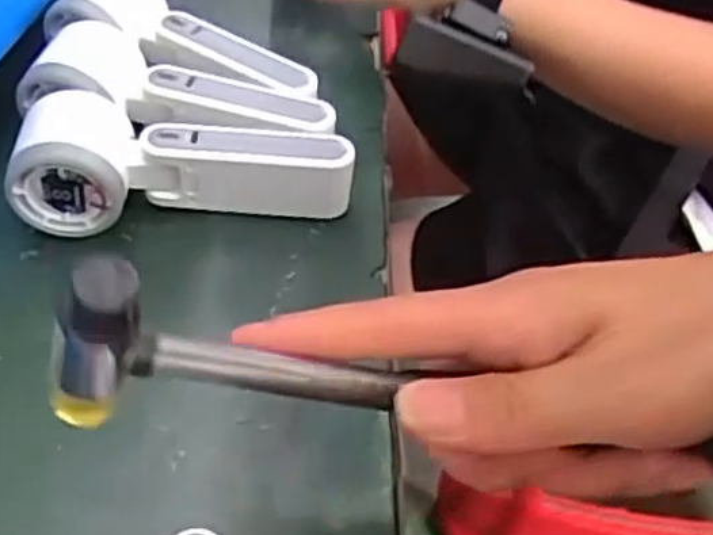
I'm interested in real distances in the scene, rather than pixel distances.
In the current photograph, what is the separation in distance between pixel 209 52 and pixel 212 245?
11.0 centimetres

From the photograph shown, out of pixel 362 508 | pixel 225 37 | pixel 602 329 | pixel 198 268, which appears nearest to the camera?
pixel 602 329

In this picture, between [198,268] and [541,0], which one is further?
[541,0]

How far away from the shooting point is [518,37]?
487 mm

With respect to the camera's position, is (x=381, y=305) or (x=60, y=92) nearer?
(x=381, y=305)

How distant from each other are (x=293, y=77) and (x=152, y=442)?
7.98 inches

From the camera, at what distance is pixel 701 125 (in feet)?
1.69

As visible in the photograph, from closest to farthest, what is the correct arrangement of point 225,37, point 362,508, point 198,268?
point 362,508, point 198,268, point 225,37

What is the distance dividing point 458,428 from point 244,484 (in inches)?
5.05

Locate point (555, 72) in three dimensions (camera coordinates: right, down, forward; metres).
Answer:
(0.104, -0.104, 0.497)

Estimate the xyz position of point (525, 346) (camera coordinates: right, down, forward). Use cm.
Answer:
(4.8, 2.3, 27.9)

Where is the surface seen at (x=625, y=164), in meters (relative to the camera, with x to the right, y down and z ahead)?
(0.187, -0.074, 0.674)

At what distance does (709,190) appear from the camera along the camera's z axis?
0.66 metres

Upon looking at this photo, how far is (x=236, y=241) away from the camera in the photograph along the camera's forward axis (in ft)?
1.47

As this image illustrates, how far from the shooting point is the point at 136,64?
46.3 cm

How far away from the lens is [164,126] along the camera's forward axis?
427 mm

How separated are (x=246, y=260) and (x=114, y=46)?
141mm

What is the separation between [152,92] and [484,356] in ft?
0.82

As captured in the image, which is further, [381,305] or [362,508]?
[362,508]

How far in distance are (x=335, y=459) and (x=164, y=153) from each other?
0.16m

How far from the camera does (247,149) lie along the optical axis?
427mm

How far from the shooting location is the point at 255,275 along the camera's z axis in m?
0.43

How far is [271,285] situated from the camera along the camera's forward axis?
432 millimetres
